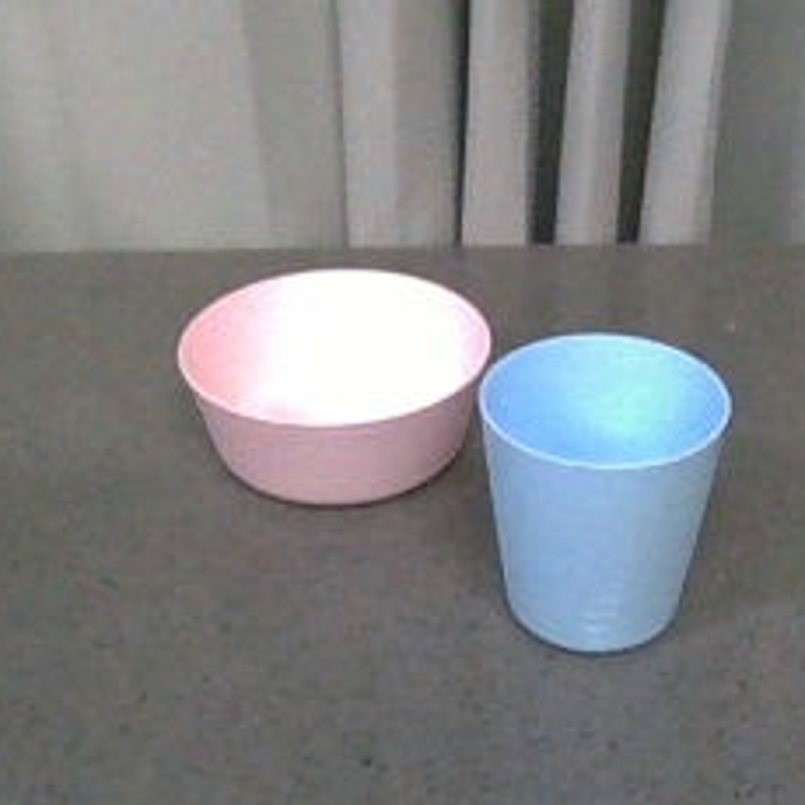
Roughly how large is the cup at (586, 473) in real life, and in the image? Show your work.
Real span ~ 10.1 cm
Endpoints: (544, 639), (622, 337)
Span in pixels = sqrt((622 - 544)**2 + (639 - 337)**2) = 312 px
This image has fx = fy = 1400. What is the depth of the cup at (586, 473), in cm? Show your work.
Distance from the camera = focal length * real span / span in pixels = 1400 * 10.1 / 312 = 45.3 cm
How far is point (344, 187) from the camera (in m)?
0.695
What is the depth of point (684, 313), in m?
0.642
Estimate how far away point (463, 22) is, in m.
0.651
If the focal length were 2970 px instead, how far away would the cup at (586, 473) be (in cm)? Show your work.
Distance from the camera = focal length * real span / span in pixels = 2970 * 10.1 / 312 = 96.1 cm
